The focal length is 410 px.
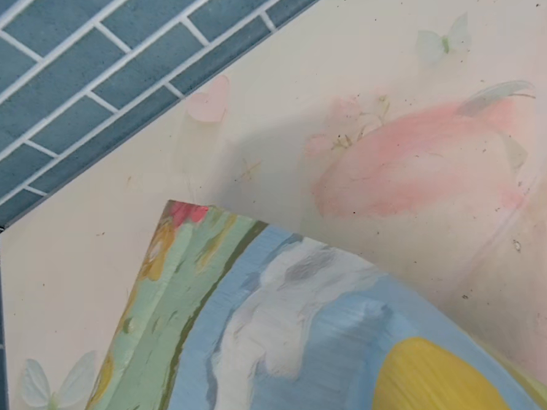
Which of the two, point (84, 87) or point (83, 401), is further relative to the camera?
point (84, 87)

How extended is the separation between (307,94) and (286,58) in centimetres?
4.8

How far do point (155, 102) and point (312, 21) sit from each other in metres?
0.197

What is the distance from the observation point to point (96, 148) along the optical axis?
536mm

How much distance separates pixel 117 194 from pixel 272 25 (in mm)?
232

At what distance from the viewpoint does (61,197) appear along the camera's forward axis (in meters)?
0.526

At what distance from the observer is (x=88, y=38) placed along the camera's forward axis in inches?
16.96

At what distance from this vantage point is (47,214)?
527 mm

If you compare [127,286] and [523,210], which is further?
[127,286]

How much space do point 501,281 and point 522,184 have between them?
0.216ft

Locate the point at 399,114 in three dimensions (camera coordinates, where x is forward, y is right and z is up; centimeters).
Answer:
(33.4, 10.4, 6.7)

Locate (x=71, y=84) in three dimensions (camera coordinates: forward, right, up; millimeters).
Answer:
(463, -191, 105)

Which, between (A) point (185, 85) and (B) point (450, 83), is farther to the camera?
(A) point (185, 85)

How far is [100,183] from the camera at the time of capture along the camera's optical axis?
1.630 feet

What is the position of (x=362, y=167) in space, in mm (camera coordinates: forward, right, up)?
(337, 74, 27)

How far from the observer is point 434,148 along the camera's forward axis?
1.013 feet

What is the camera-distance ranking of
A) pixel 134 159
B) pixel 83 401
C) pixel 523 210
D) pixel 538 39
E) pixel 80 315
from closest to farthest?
pixel 523 210 → pixel 538 39 → pixel 83 401 → pixel 80 315 → pixel 134 159

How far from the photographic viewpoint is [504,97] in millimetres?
294

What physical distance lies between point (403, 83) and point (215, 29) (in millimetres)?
206

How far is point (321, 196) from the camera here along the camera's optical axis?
1.140ft

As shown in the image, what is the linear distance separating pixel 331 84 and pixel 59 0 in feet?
0.758

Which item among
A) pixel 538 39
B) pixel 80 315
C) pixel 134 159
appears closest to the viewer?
pixel 538 39

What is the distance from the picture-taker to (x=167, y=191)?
1.448ft
